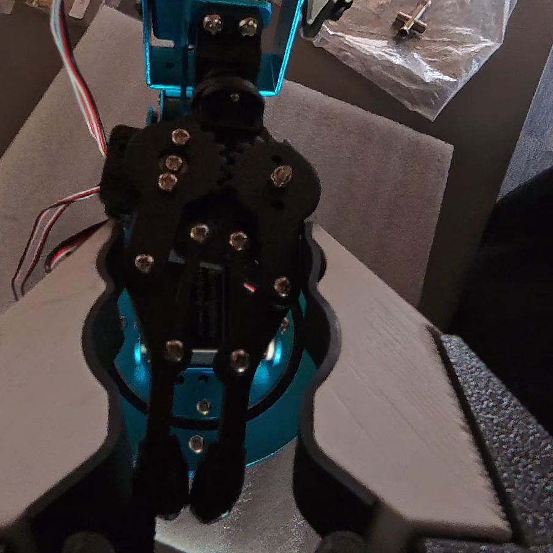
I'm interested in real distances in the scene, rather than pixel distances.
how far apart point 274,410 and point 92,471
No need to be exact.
145 mm
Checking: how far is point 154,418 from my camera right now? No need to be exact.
109 mm
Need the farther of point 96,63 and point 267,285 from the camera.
point 96,63
